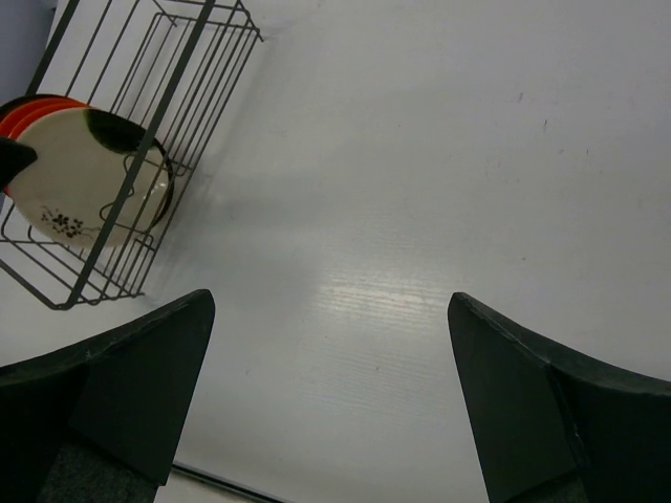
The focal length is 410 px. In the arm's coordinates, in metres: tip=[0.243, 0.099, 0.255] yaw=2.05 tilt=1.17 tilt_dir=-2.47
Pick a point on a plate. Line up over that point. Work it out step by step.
Plate: at (66, 191)
Where the gripper would land: (454, 332)
Offset right in the image ≈ -0.372 m
Offset up in the image ≈ 0.148 m
Image right, in the arm's axes = (cos(yaw), sin(yaw)) = (cos(2.05), sin(2.05)) = (-0.461, 0.887)
Image up, in the arm's axes = (-sin(yaw), cos(yaw)) = (-0.887, -0.461)
Move = offset right × image right + offset up × image up = -0.372 × (-0.461, 0.887) + 0.148 × (-0.887, -0.461) = (0.040, -0.398) m
Goal = tip + move = (0.243, 0.099) + (0.040, -0.398) = (0.283, -0.299) m
Length of the move = √(0.040² + (-0.398)²) = 0.400 m
Lined up before the move (within 0.02 m)? 0.400 ≥ 0.02, so no
